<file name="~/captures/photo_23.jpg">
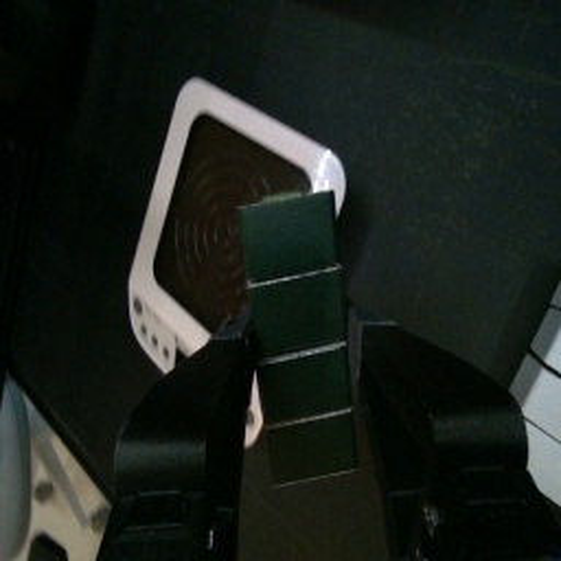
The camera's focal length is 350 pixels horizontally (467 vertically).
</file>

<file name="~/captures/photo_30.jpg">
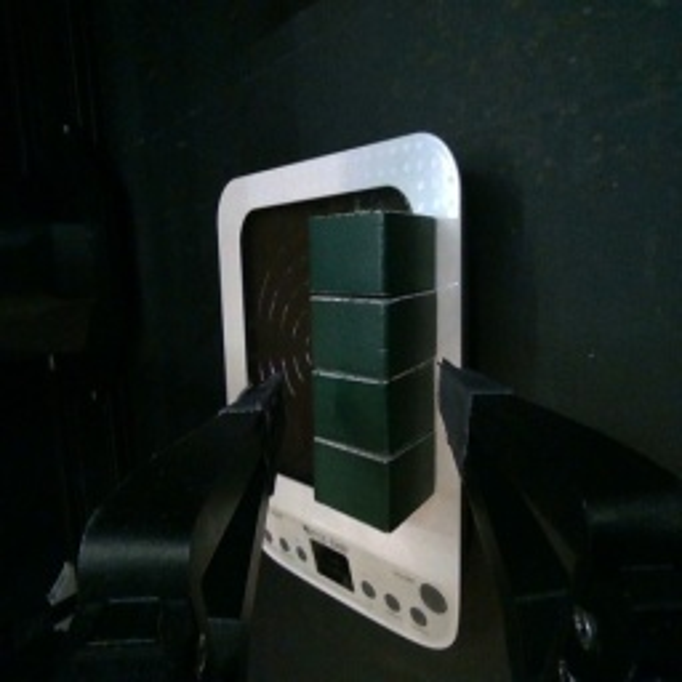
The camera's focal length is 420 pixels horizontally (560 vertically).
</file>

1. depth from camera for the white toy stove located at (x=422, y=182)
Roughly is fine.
0.15 metres.
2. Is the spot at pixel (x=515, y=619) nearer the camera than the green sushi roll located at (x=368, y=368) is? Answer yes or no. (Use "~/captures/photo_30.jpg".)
Yes.
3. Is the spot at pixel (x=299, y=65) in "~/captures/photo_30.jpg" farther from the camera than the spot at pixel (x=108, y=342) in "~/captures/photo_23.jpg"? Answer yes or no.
No.
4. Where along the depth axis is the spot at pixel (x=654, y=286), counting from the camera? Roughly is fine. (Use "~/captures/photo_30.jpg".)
0.14 metres.
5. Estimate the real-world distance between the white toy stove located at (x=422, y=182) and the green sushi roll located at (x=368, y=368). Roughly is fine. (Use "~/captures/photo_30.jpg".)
0.06 metres.
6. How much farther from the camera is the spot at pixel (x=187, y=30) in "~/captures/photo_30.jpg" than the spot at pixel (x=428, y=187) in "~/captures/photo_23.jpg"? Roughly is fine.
0.07 metres.
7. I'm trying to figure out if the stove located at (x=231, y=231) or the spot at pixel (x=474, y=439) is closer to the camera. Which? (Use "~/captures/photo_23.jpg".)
The spot at pixel (x=474, y=439).
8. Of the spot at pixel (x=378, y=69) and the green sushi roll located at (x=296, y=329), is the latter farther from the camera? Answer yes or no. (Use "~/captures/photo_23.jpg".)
No.
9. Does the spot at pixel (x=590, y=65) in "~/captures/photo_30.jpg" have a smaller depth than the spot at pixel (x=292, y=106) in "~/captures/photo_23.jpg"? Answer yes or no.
Yes.
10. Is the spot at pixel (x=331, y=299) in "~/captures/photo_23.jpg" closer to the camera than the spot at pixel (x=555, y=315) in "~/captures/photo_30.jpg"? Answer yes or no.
Yes.
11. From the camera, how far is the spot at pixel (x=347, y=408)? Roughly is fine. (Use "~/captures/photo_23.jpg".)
0.13 metres.
